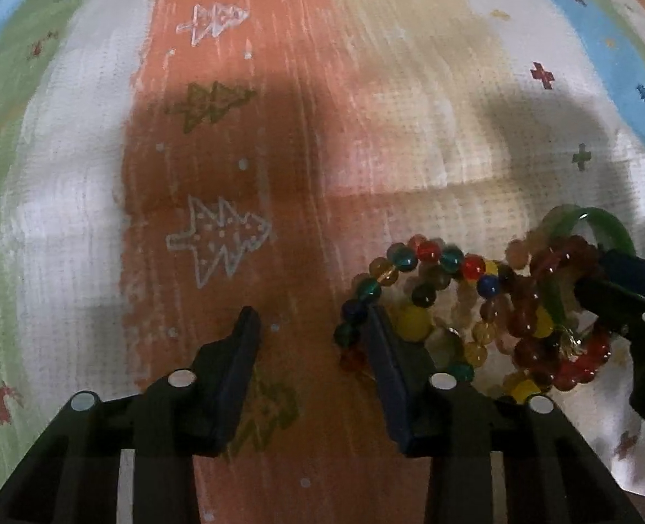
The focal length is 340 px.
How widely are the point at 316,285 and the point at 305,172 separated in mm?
45

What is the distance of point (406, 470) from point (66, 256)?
16.6 cm

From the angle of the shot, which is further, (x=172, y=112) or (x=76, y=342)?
(x=172, y=112)

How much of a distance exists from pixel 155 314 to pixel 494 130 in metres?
0.173

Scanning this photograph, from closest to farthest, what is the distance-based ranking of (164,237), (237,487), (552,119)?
(237,487) < (164,237) < (552,119)

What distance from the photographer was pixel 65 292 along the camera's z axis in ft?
0.375

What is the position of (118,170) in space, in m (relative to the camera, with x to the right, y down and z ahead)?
(-0.090, -0.039, 0.125)

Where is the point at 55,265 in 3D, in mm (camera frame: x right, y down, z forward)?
(-117, 4, 116)

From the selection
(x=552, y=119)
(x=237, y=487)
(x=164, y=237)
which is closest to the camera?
(x=237, y=487)

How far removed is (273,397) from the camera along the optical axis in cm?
11.5

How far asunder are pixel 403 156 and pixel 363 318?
0.071m

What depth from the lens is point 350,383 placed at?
0.389 ft

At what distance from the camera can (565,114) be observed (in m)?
0.147

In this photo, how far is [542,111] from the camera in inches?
5.75

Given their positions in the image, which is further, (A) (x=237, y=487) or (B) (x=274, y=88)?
(B) (x=274, y=88)

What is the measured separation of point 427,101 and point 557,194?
0.081 meters

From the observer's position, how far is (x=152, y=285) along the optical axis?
11.9 centimetres

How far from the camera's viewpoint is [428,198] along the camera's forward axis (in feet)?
0.444

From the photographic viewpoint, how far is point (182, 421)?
2.50 inches

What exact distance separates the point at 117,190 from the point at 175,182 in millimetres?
28

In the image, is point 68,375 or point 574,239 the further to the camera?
point 574,239

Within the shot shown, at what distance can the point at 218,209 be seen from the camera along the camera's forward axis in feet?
0.420

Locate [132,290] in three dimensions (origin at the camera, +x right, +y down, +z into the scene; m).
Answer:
(-0.074, 0.012, 0.118)
